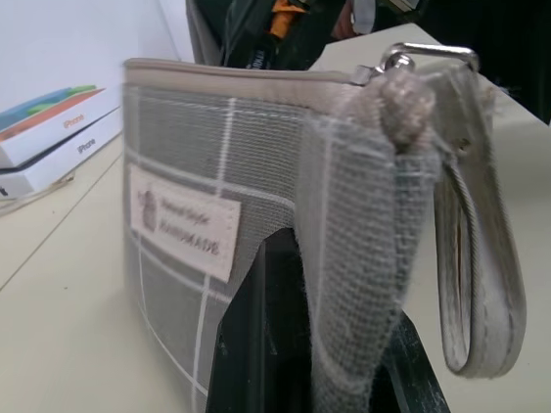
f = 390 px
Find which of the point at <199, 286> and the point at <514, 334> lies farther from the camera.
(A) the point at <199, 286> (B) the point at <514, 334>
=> (A)
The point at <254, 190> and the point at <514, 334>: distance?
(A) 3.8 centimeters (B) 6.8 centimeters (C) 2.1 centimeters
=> (B)
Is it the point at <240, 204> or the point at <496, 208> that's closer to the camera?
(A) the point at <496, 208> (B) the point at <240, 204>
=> (A)
